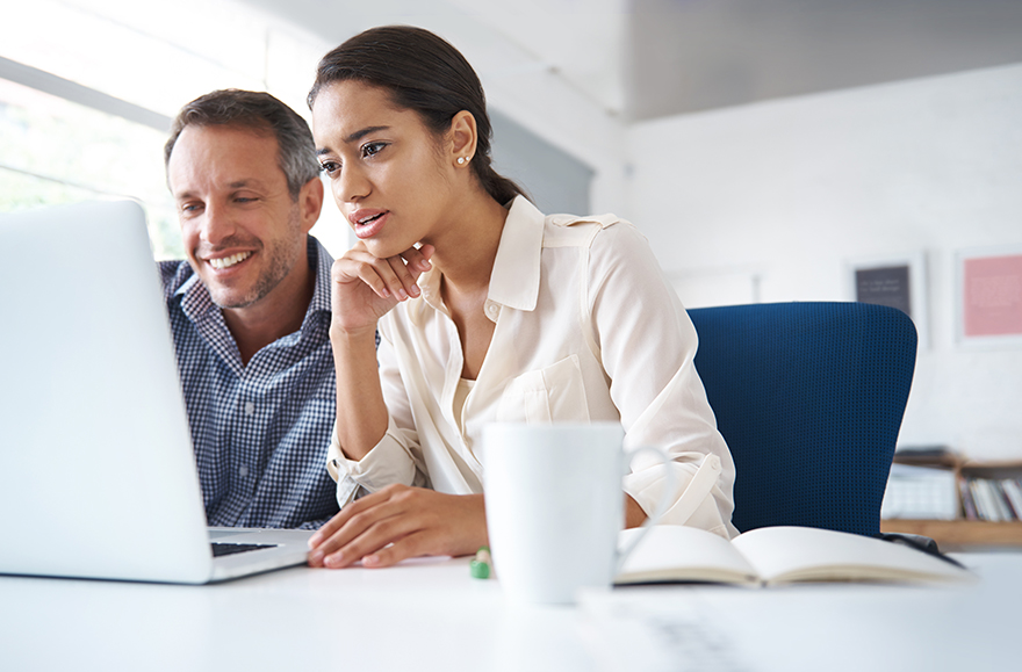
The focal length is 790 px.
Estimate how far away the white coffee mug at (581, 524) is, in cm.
47.0
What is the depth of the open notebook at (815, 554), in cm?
49.6
